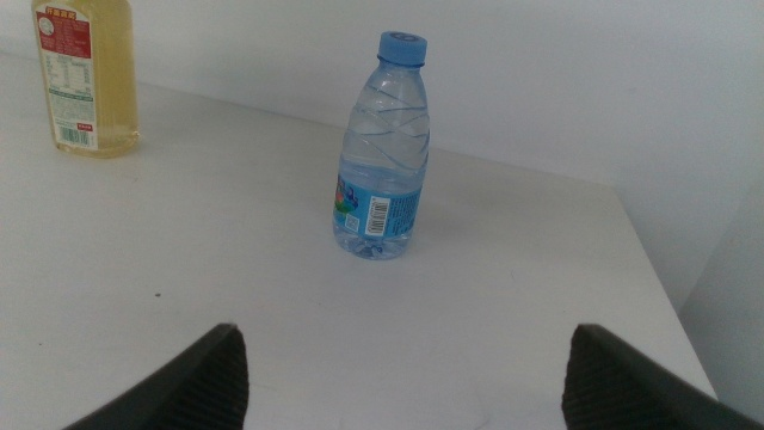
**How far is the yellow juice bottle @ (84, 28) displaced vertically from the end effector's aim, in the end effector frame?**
0.065 m up

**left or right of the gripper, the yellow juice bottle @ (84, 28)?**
Left

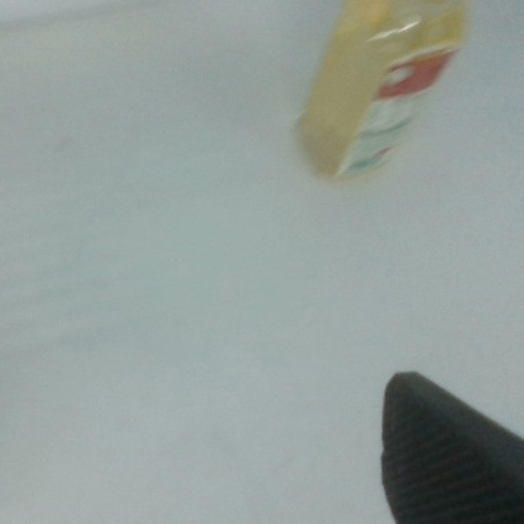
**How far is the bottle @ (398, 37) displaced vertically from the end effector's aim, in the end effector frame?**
0.052 m up

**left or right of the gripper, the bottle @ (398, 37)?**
Right

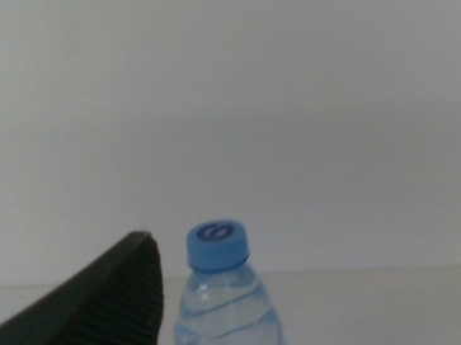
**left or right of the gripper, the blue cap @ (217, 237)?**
Left

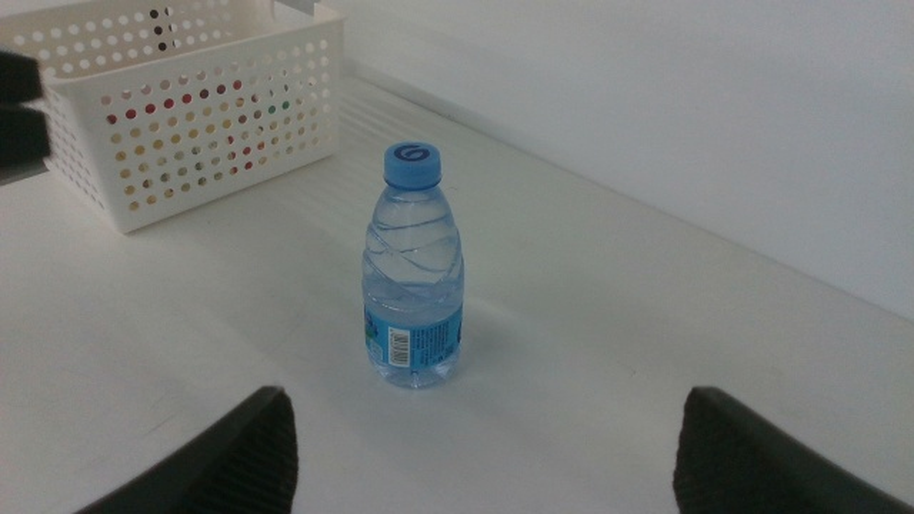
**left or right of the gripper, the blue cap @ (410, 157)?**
Left

